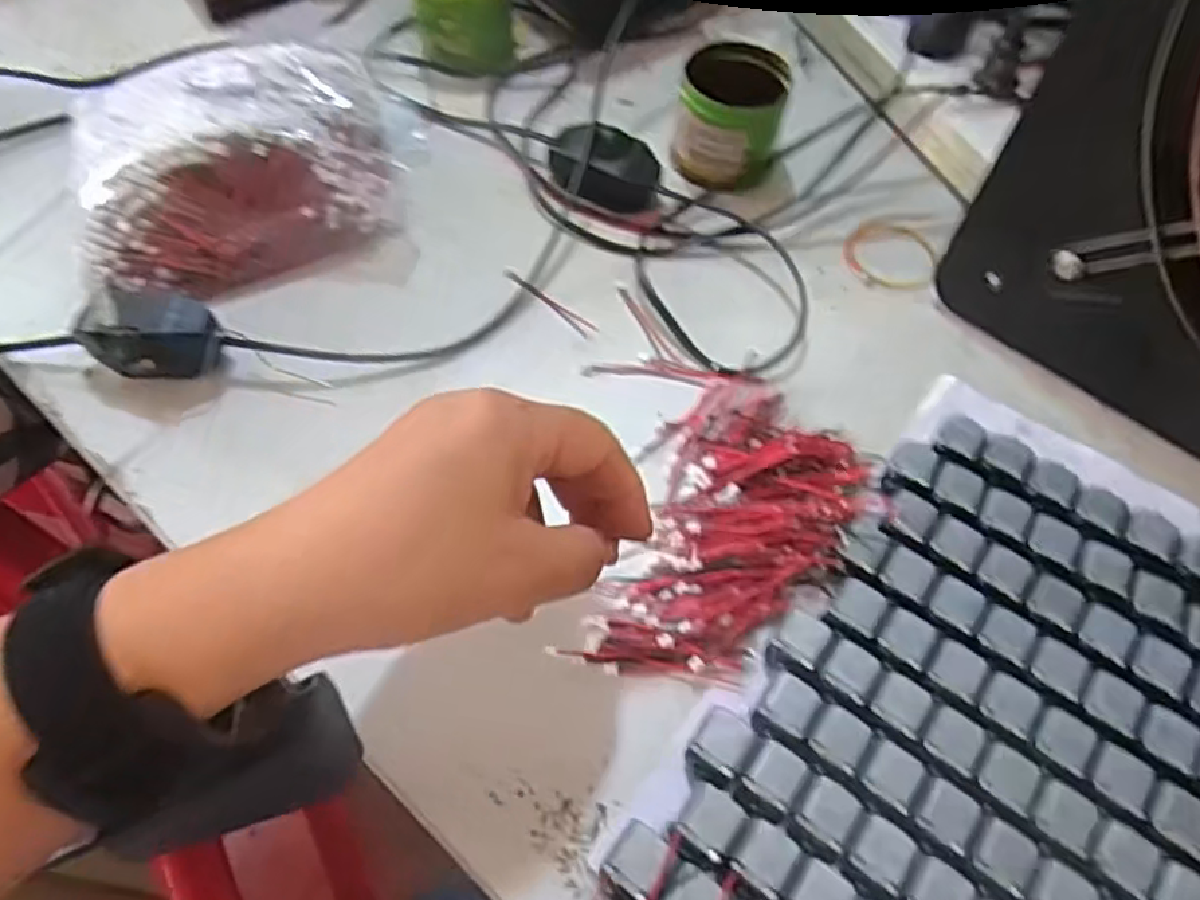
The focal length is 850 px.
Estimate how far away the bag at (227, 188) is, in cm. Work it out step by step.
Edges: (73, 139), (424, 139)
Real size ≈ 17.2 cm
Size in pixels = 424 - 73 = 351 px
Distance = focal length * real size / size in pixels = 850 * 17.2 / 351 = 41.7 cm
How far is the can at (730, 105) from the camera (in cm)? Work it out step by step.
Edges: (728, 39), (728, 189)
Real size ≈ 7.8 cm
Size in pixels = 189 - 39 = 150 px
Distance = focal length * real size / size in pixels = 850 * 7.8 / 150 = 44.2 cm
